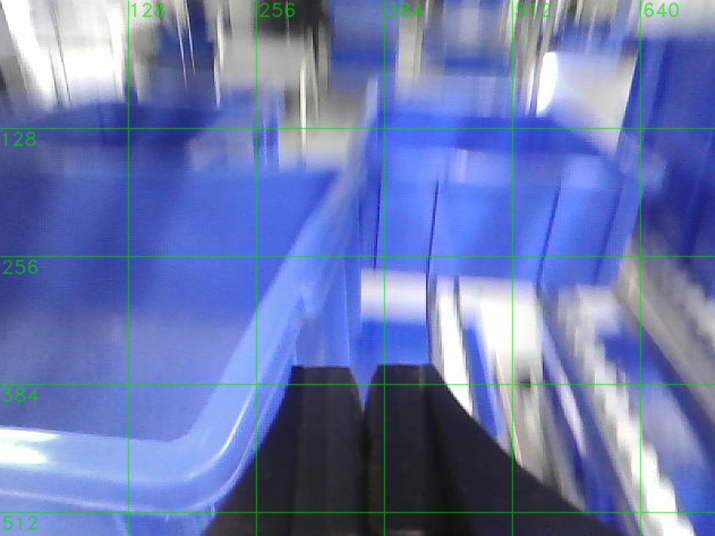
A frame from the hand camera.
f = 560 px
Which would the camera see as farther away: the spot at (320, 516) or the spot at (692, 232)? The spot at (692, 232).
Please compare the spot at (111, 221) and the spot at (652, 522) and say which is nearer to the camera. The spot at (652, 522).
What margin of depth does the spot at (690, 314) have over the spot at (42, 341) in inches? 3.7 in.
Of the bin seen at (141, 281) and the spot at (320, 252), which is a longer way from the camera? The bin seen at (141, 281).
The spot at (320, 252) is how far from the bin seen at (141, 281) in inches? 11.8 in.
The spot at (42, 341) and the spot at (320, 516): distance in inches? 20.6 in.
